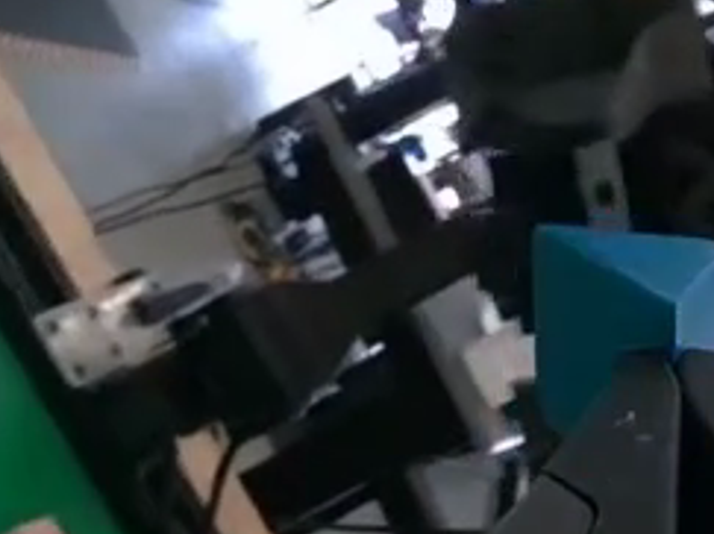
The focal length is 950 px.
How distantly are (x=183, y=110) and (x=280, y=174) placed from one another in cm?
288.9

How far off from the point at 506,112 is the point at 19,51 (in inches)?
118.50

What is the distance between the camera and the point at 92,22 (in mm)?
3615

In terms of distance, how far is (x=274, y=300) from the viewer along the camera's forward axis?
620mm

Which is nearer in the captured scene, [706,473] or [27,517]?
[706,473]

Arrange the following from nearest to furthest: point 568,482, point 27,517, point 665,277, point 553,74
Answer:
point 568,482 < point 665,277 < point 553,74 < point 27,517

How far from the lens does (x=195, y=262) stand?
331.7cm

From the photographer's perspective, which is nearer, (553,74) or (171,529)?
(553,74)

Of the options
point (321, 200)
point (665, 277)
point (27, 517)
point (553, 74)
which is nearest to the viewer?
point (665, 277)

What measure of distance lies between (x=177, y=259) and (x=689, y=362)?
10.422ft

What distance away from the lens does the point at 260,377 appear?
0.613m

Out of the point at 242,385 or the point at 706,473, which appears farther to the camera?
the point at 242,385

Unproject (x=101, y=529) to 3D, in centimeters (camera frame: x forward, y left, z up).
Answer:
(62.1, 14.7, -15.7)

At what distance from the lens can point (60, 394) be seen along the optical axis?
0.638 meters

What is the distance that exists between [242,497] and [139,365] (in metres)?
0.191

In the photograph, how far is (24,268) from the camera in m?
0.672

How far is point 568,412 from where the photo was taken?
126 mm

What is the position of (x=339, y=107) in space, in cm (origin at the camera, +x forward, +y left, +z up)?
(118.3, 1.6, 19.4)

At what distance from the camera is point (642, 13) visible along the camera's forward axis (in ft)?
0.719

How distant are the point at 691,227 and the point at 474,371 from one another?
853 mm

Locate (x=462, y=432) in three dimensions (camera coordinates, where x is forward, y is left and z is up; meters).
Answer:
(1.016, -0.115, -0.176)

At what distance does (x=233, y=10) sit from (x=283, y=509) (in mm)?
4577

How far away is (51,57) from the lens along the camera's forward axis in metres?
3.176
